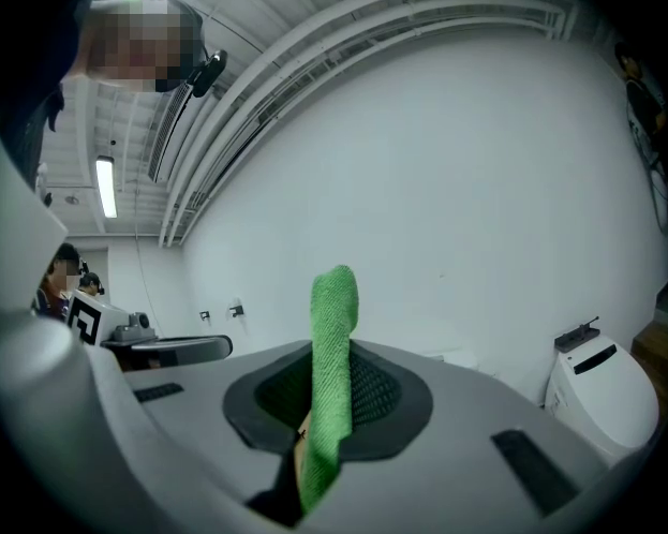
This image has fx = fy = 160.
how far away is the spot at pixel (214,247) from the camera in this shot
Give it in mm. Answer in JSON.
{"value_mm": 1800}
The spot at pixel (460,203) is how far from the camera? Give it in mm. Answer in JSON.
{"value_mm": 609}
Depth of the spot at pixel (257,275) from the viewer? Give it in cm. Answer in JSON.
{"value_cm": 134}
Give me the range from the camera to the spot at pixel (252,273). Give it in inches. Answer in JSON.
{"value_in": 54}
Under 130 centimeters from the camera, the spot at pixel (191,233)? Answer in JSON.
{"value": false}
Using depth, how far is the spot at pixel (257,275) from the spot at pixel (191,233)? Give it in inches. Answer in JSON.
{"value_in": 91}
